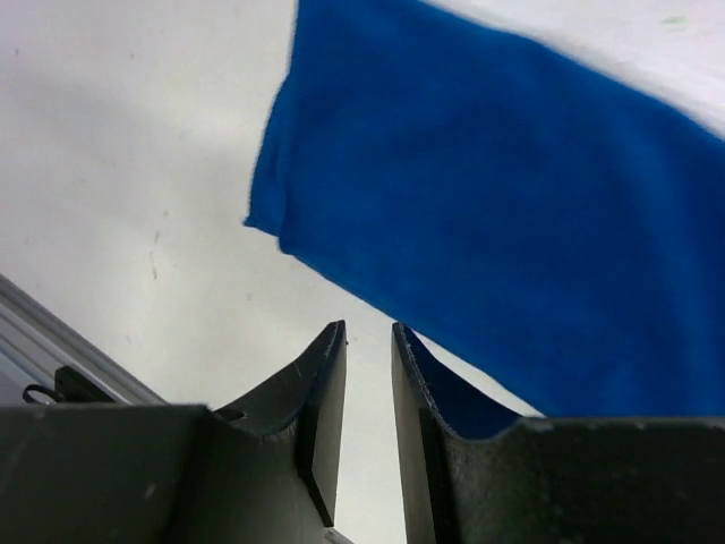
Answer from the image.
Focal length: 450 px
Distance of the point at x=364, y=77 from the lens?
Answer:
From the viewpoint of this photo, the point at x=364, y=77 is 22.5 centimeters away.
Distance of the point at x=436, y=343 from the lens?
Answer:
From the viewpoint of this photo, the point at x=436, y=343 is 26.1 centimeters away.
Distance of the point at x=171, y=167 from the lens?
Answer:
From the viewpoint of this photo, the point at x=171, y=167 is 31.6 centimeters away.
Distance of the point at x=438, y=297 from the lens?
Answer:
From the viewpoint of this photo, the point at x=438, y=297 is 24.1 centimeters away.
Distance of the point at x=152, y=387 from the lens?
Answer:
From the viewpoint of this photo, the point at x=152, y=387 is 40.0 centimeters away.
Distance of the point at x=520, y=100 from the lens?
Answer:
From the viewpoint of this photo, the point at x=520, y=100 is 19.3 centimeters away.
